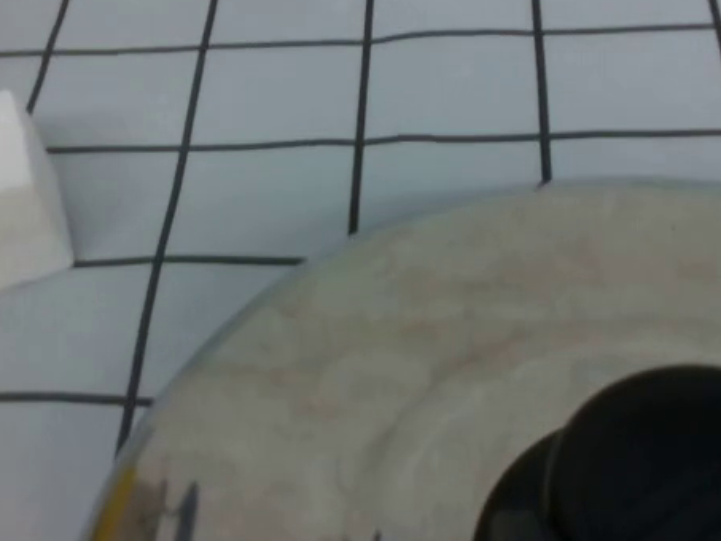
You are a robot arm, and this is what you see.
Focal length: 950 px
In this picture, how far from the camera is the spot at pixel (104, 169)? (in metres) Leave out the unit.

0.293

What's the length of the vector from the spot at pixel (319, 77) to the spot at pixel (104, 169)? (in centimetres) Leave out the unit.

7.5

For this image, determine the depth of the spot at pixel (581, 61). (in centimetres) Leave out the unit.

30.7

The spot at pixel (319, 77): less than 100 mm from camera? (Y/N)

N

